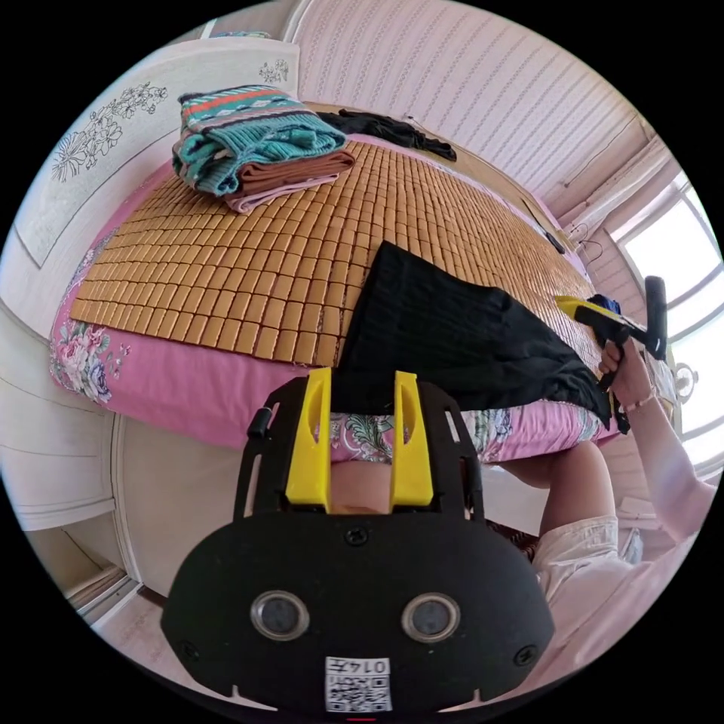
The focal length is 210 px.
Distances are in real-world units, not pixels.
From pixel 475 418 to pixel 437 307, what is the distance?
0.662 feet

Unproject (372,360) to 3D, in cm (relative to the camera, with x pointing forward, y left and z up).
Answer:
(29.3, -1.2, 1.2)

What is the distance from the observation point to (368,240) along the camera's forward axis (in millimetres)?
357

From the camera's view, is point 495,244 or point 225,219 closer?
point 225,219

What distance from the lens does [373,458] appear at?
11.29 inches

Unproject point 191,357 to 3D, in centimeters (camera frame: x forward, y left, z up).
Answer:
(23.3, 23.4, 1.5)

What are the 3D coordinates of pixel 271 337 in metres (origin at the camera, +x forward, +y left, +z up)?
(0.268, 0.123, 0.042)

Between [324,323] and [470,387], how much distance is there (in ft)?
0.810

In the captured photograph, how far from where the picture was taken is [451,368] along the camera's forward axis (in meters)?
0.322

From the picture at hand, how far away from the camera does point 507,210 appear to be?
27.99 inches

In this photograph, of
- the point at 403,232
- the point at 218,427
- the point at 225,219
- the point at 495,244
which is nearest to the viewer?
the point at 218,427

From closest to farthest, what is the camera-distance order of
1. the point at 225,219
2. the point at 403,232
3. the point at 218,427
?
1. the point at 218,427
2. the point at 225,219
3. the point at 403,232

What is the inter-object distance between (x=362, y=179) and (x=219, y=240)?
408 millimetres

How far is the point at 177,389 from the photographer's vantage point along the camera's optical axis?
0.725ft

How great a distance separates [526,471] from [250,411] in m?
0.878

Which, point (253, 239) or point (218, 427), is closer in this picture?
point (218, 427)

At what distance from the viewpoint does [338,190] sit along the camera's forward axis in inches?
15.75

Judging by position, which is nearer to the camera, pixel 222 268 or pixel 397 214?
pixel 222 268

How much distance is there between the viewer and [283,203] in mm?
349

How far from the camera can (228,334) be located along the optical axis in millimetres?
251

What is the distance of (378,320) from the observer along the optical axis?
31.2cm

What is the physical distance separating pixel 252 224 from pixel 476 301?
18.26 inches

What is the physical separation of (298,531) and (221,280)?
35.2 centimetres
